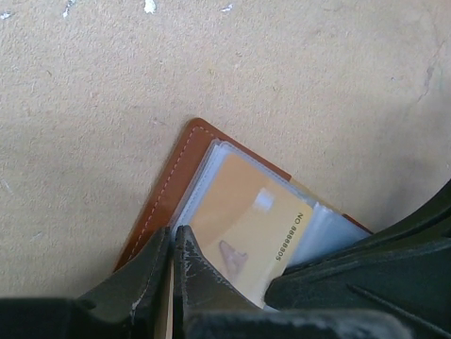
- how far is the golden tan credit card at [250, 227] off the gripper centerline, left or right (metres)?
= 0.034 to the right
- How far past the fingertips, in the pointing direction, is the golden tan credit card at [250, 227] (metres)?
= 0.011
